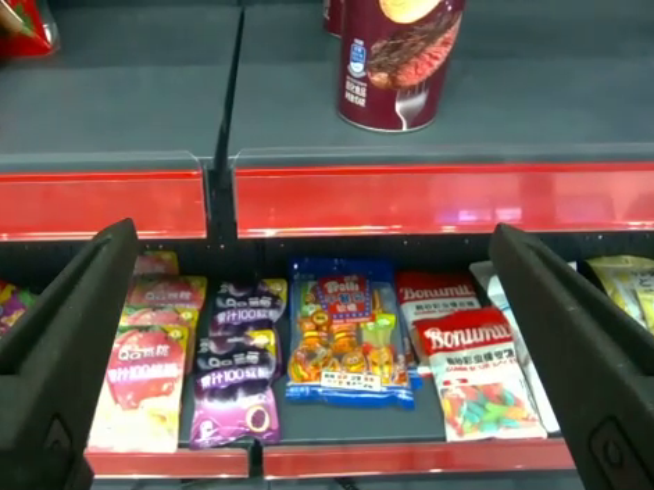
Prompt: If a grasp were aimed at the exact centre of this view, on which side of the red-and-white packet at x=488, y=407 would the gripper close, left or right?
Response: left

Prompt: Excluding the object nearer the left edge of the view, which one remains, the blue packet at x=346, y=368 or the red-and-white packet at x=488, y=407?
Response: the red-and-white packet

